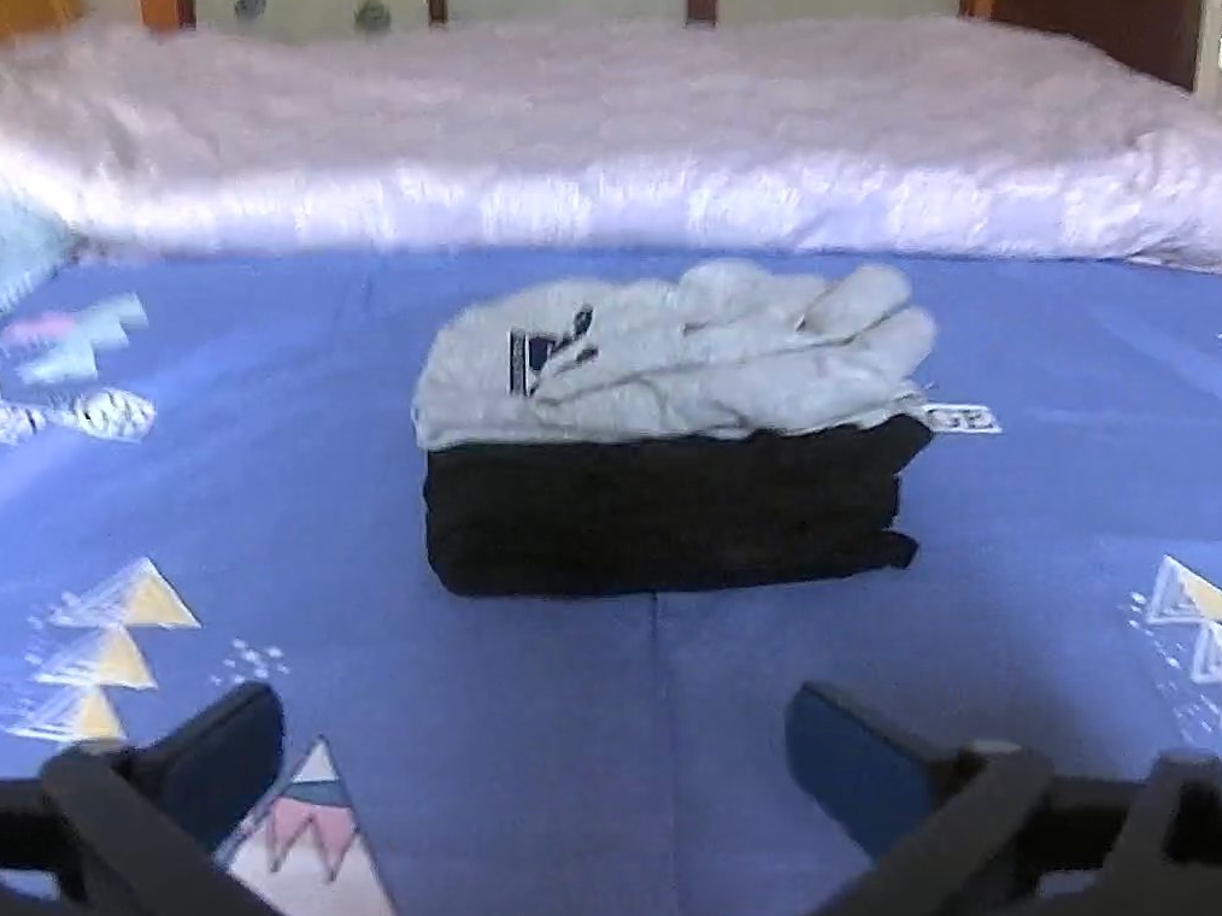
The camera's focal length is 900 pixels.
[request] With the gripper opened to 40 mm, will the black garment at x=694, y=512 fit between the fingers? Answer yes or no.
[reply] no
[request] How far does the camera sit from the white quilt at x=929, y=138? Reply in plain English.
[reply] Depth: 808 mm.
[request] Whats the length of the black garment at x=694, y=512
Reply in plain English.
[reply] My estimate is 240 mm.
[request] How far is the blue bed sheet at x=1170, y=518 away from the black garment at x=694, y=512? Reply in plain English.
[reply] Approximately 314 mm.
